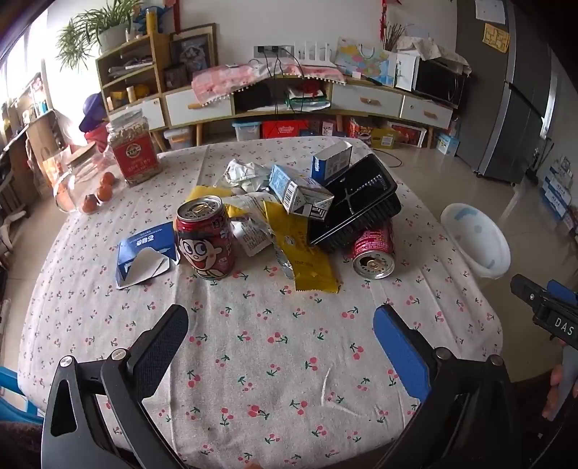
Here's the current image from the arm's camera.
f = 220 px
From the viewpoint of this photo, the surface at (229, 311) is 23.7 cm away.
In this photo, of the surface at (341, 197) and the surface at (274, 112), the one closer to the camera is the surface at (341, 197).
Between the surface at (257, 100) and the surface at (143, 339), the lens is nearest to the surface at (143, 339).
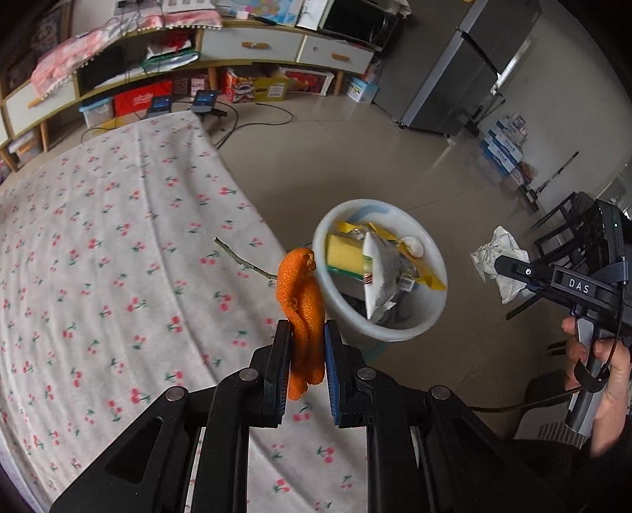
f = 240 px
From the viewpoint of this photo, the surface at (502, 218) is 135.7 cm away.
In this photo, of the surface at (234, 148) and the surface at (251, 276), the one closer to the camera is the surface at (251, 276).
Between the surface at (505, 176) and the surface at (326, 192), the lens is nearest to the surface at (326, 192).
